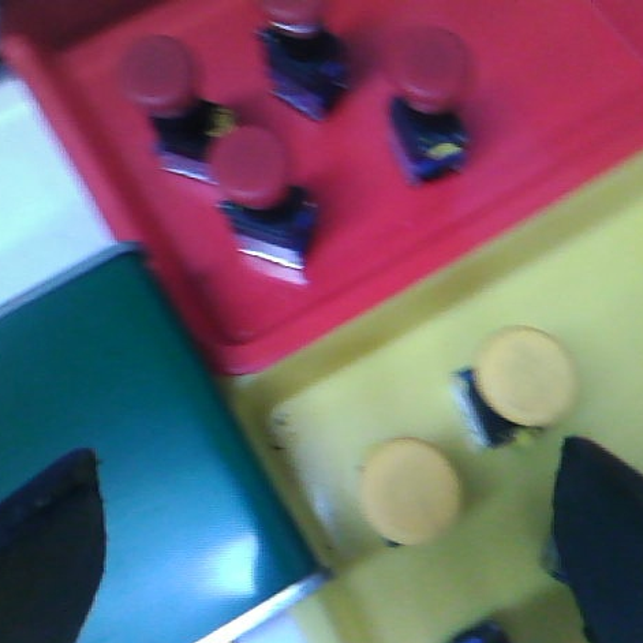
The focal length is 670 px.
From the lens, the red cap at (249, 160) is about 0.286 m away.
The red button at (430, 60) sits 0.231 m from the gripper's fingertips.
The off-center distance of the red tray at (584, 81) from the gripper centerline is 0.140 m to the right.
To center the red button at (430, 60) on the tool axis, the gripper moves 0.042 m to the right and 0.070 m up.
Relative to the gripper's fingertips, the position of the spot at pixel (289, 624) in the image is lower.
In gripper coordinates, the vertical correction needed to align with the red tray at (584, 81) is 0.059 m up.
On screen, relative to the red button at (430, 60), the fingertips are lower.
